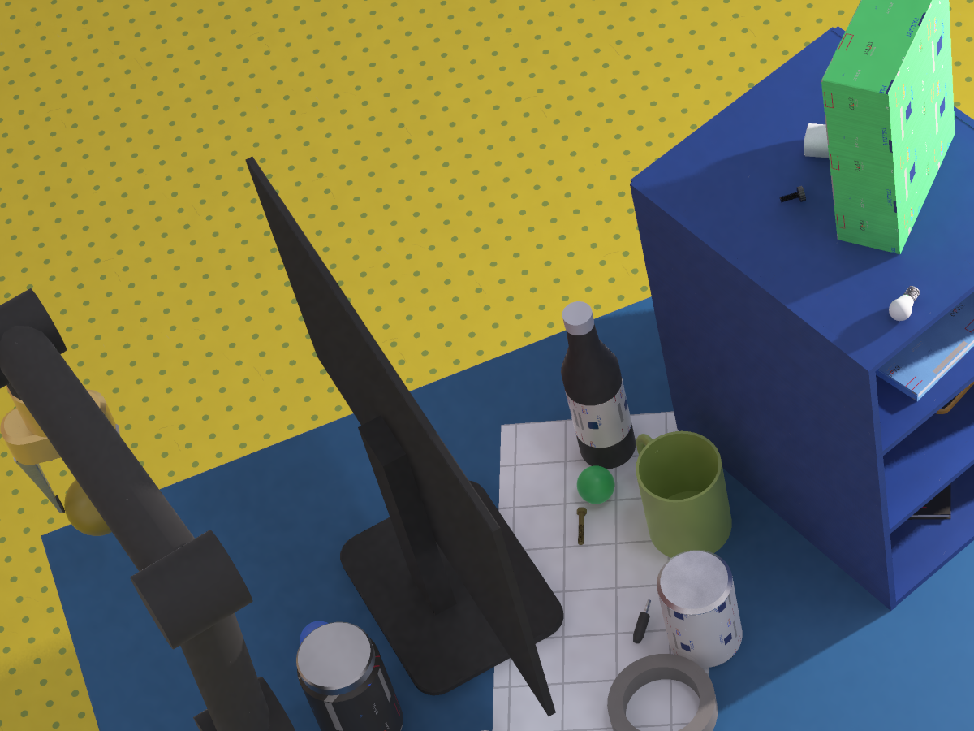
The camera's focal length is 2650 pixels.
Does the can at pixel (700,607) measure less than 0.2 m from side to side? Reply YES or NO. YES
